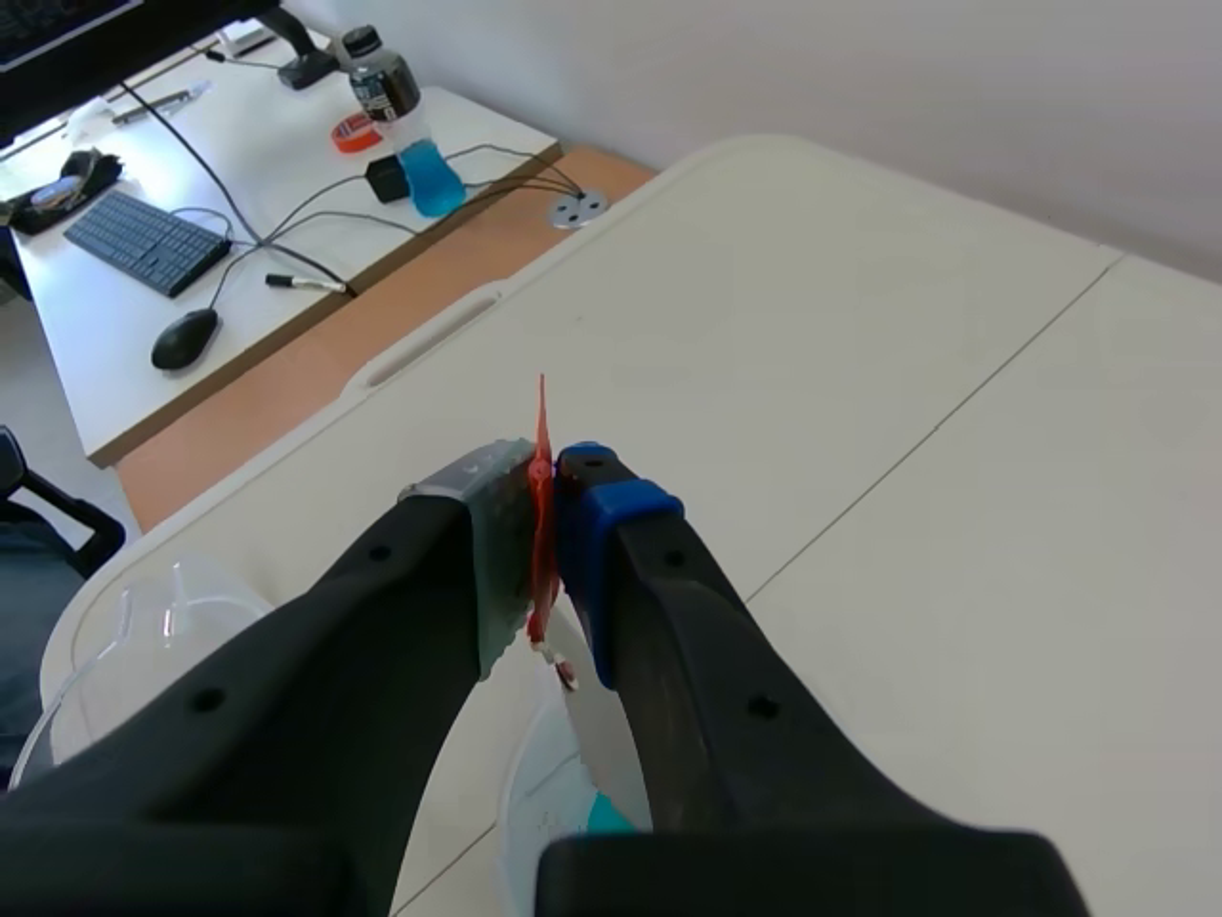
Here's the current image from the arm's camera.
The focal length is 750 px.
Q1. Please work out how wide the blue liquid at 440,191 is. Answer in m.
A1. Edge to edge, the blue liquid at 440,191 spans 0.059 meters.

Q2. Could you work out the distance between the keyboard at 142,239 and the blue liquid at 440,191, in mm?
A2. From the keyboard at 142,239 to the blue liquid at 440,191 it is 517 millimeters.

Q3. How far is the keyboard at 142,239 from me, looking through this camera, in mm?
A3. From where the picture was taken, the keyboard at 142,239 is about 1116 millimeters away.

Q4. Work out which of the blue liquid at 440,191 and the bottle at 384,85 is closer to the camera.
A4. Between the blue liquid at 440,191 and the bottle at 384,85, the one more in the foreground is the bottle.

